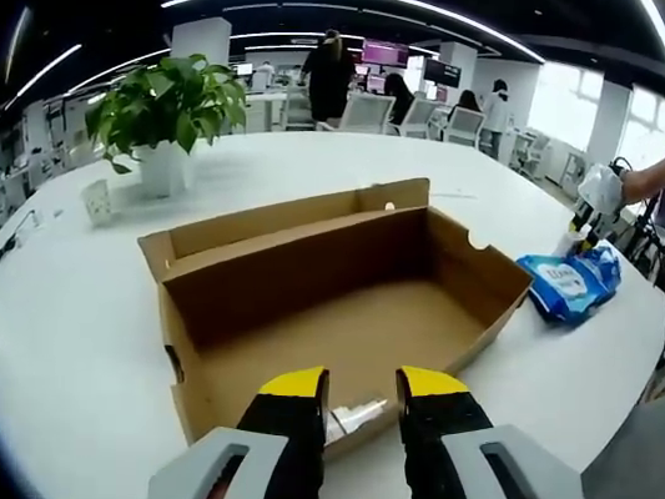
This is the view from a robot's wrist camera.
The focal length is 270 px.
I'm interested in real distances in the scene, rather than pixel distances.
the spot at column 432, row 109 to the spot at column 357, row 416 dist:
117 inches.
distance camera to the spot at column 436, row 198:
21 inches.
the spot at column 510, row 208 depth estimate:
21 inches.
